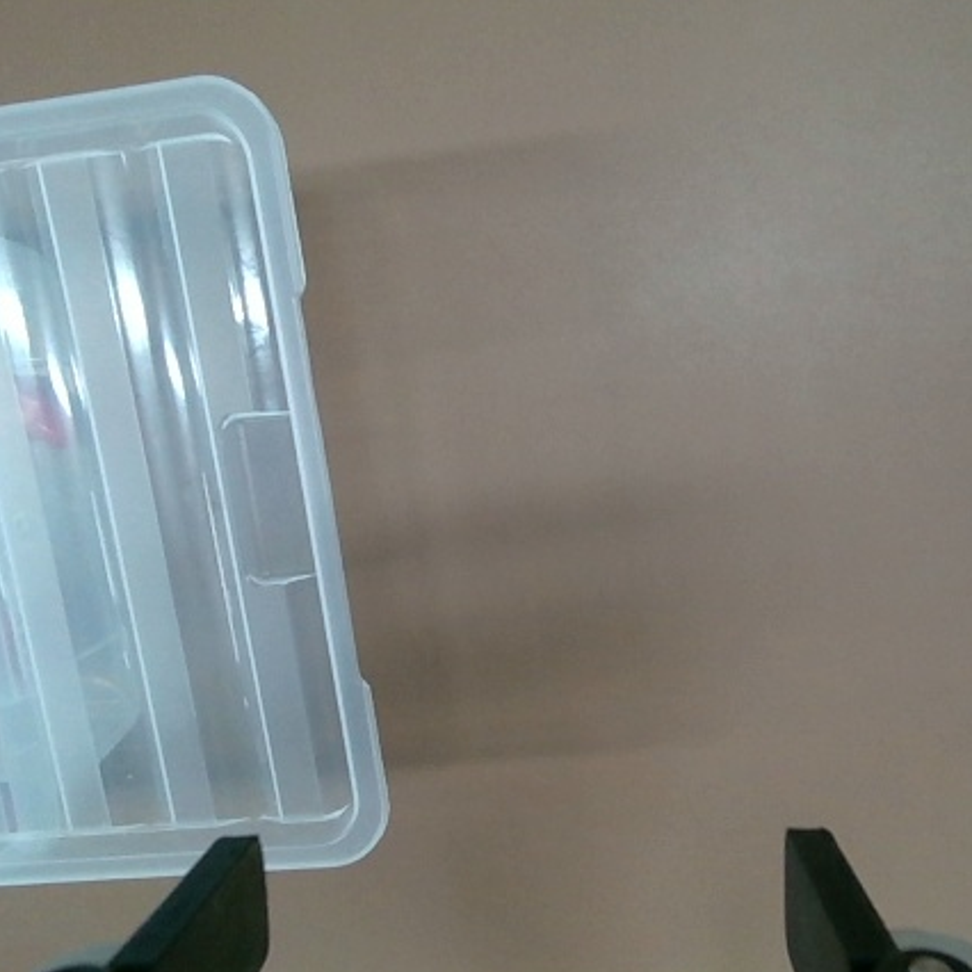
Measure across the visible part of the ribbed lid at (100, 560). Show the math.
True span ≈ 40.3 cm
Edges: (73, 97), (120, 878)
Span in pixels = sqrt((120 - 73)^2 + (878 - 97)^2) = 782 px
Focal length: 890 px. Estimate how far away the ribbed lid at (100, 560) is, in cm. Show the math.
Depth = focal length * true span / span in pixels = 890 * 40.3 / 782 = 45.9 cm
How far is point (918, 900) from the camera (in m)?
0.636
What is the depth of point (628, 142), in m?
0.559
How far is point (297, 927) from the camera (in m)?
0.677
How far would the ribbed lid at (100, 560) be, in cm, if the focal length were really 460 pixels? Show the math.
Depth = focal length * true span / span in pixels = 460 * 40.3 / 782 = 23.7 cm
